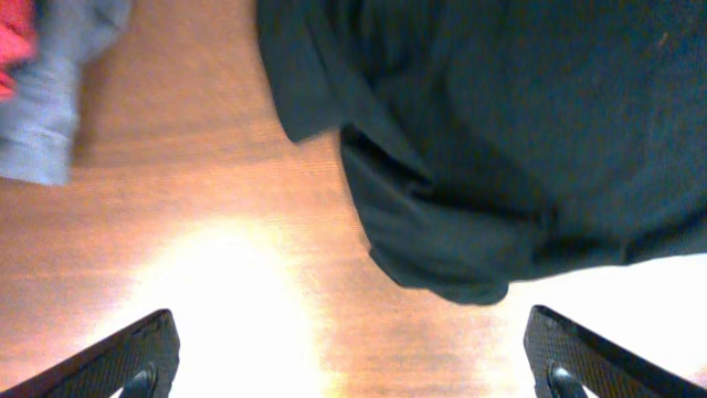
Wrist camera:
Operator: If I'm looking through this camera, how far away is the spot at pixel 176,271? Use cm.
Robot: About 35.9 cm.
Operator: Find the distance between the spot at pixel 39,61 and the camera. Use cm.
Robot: Around 26.8 cm.
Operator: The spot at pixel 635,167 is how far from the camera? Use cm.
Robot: It's 29.0 cm away.
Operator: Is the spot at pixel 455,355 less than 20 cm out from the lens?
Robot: no
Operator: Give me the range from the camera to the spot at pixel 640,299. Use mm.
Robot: It's roughly 320 mm from the lens.
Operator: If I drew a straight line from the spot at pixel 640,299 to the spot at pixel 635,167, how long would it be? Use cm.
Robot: I get 12.3 cm.
